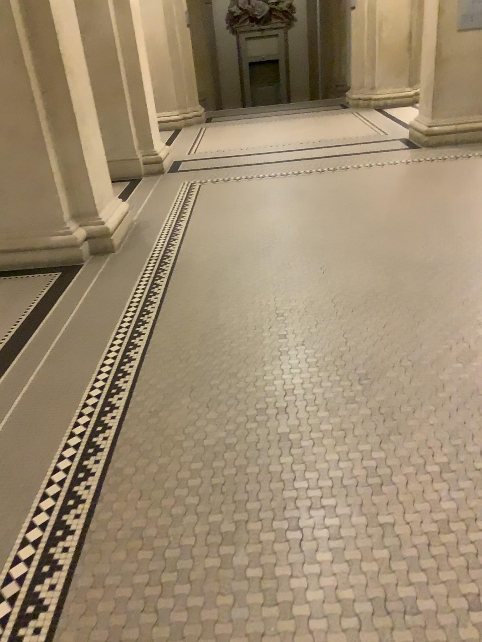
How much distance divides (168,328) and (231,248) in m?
1.17

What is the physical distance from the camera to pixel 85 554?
1.58 metres

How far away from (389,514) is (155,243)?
9.49ft

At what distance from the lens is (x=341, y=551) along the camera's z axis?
1.51 metres

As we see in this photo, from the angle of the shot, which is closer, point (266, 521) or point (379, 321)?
point (266, 521)

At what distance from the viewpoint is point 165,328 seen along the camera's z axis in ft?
9.18

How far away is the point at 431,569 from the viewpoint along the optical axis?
1433 millimetres

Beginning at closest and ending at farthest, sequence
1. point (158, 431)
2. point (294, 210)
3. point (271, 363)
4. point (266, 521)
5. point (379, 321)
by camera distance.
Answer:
1. point (266, 521)
2. point (158, 431)
3. point (271, 363)
4. point (379, 321)
5. point (294, 210)

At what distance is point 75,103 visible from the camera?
3.74m

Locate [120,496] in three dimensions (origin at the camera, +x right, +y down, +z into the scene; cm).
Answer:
(-40, 61, 178)

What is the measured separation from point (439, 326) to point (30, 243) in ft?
9.22

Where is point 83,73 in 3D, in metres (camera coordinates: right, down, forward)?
(-1.13, -1.74, 3.82)

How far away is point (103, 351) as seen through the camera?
8.73 feet

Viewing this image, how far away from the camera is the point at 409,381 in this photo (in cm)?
219

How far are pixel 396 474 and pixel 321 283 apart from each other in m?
1.54

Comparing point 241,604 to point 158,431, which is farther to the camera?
point 158,431

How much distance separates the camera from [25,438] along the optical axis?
210 cm

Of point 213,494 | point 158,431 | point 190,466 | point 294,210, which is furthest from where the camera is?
point 294,210

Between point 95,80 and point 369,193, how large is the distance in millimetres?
2523

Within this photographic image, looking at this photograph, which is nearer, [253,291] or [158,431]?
[158,431]

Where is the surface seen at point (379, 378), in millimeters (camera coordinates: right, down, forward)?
(583, 271, 2225)

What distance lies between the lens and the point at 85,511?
173 cm

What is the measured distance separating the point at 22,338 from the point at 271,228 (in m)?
2.05
